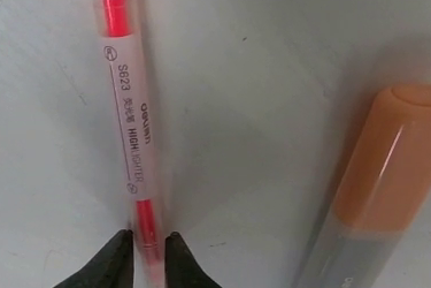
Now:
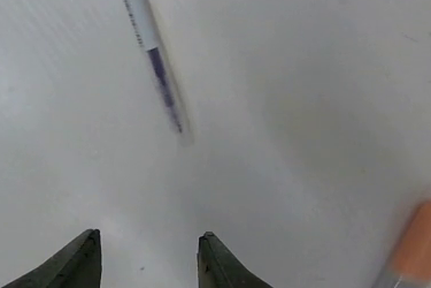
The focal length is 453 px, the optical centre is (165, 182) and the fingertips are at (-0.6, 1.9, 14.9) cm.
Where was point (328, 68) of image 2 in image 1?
out of view
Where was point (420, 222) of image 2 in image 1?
[375, 130]
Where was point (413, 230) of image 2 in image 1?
[364, 147]
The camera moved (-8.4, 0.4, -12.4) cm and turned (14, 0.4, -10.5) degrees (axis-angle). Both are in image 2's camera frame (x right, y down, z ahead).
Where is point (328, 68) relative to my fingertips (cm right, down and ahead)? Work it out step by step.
Same point in image 1: out of view, so can't triangulate
Depth ≈ 22.2 cm
Right of the camera = (x − centre x) × depth ÷ focal length = (328 − 165) × 22.2 ÷ 453 = 8.0 cm
Down from the camera = (y − centre y) × depth ÷ focal length = (68 − 182) × 22.2 ÷ 453 = -5.6 cm
From the fingertips = (right, down, depth) − fingertips = (8.0, -5.6, 22.2) − (-0.6, 1.9, 14.9) = (8.6, -7.5, 7.3) cm
Between the fingers? no
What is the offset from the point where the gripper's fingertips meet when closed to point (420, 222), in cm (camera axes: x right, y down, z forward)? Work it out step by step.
Same point in image 1: (375, 130)
Lens distortion: small
Corrected for the turn = (375, 130) rotated by (-14, -0.4, 10.5) degrees = (370, 280)
Shift in y = 280 − 222 = 58 px
Pixels from centre = 280 − 182 = 98 px
Depth = (focal length × move down − pixels from centre × move ahead) ÷ shift = (453 × 0.4 − 98 × (-12.4)) ÷ 58 = (181.2 − (-1215.2)) ÷ 58 = 1396.4 ÷ 58 = 24.1 cm
Right of the camera ≈ 13.7 cm
Down from the camera ≈ 2.2 cm
From the fingertips = (right, down, depth) − fingertips = (13.7, 2.2, 24.1) − (-0.6, 1.9, 14.9) = (14.3, 0.3, 9.2) cm
Between the fingers? no
